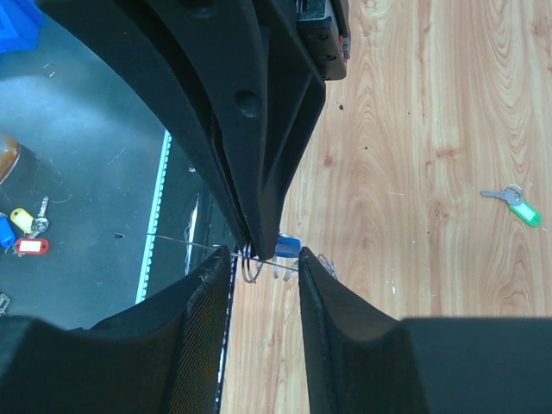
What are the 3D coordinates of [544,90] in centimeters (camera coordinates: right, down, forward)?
(39.6, -17.1, 53.8)

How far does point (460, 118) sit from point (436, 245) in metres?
0.193

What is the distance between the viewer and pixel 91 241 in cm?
53.2

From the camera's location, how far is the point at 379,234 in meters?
0.506

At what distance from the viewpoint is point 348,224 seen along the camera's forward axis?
0.513 m

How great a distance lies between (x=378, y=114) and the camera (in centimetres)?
55.0

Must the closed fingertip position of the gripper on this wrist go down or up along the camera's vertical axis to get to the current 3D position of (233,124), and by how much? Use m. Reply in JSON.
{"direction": "up", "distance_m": 0.043}

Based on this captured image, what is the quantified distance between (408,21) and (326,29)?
1.855 ft

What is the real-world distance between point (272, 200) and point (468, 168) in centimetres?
46.1

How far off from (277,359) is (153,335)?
0.450 m

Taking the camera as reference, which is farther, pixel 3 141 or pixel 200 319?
pixel 3 141

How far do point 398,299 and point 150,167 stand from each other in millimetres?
396

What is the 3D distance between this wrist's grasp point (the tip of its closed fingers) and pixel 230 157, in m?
0.045

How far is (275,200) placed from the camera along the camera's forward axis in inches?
6.07

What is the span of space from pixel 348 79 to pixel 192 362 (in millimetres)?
552

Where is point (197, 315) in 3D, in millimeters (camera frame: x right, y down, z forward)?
(-19, 26, 89)

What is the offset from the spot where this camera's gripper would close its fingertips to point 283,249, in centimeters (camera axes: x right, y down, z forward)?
(0.8, 0.1, 2.2)

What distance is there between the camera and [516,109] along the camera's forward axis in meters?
0.534

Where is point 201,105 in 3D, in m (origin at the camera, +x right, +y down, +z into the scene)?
(-0.023, -0.031, 0.112)

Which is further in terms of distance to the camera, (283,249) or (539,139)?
(539,139)

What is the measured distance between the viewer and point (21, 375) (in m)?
0.033

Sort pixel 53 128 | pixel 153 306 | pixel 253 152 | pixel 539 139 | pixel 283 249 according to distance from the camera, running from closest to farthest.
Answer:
pixel 153 306 < pixel 253 152 < pixel 283 249 < pixel 539 139 < pixel 53 128

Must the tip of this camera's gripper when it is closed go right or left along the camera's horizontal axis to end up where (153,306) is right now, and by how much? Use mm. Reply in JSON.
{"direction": "left", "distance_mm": 24}

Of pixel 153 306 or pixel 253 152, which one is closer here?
pixel 153 306

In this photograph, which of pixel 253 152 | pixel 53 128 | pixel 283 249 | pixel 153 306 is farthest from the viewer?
pixel 53 128

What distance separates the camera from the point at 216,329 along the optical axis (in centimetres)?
11.3

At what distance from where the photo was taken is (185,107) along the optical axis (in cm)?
11.0
